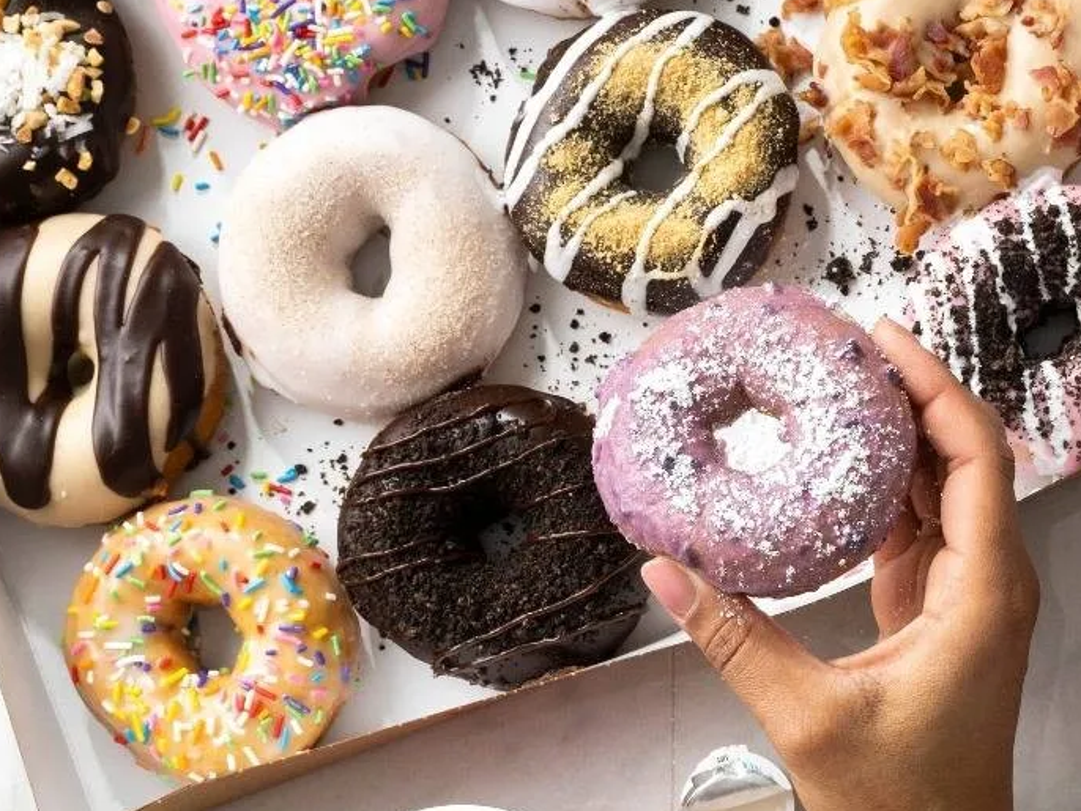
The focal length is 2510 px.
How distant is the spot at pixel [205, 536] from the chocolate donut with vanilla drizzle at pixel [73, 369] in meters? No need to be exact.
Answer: 0.06
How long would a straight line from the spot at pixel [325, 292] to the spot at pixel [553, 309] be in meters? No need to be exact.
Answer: 0.07
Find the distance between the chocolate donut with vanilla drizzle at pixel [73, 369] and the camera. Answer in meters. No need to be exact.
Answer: 0.72
